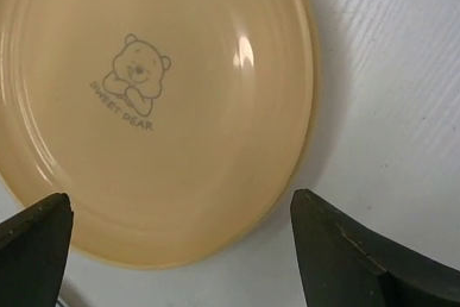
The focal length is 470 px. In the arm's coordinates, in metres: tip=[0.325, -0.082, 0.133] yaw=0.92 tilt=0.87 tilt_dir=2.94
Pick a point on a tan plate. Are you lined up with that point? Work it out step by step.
Tan plate: pixel (140, 38)
Where the gripper would land if it went straight down: (265, 164)
Error right in the image ≈ -0.068 m
Error up in the image ≈ 0.061 m
Image right, in the arm's axes = (cos(yaw), sin(yaw)) = (cos(0.92), sin(0.92)) = (0.606, 0.796)
Image up, in the arm's axes = (-sin(yaw), cos(yaw)) = (-0.796, 0.606)
Move = error right · image right + error up · image up = -0.068 · (0.606, 0.796) + 0.061 · (-0.796, 0.606) = (-0.090, -0.017) m
New position = tip + move = (0.325, -0.082) + (-0.090, -0.017) = (0.235, -0.099) m
Length of the move = √((-0.090)² + (-0.017)²) = 0.092 m
Lined up (within 0.02 m)? 0.092 ≥ 0.02, so no
